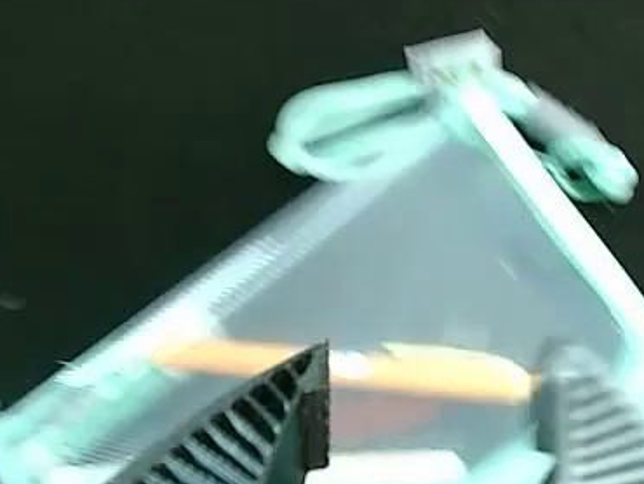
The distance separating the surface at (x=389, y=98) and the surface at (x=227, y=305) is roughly 0.111 m.
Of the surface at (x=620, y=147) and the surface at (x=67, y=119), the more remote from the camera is the surface at (x=67, y=119).
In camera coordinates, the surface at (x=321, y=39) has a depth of 0.350 m.
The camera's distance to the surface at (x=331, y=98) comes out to 0.342 m.
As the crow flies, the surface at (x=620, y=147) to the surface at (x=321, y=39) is 0.138 m.
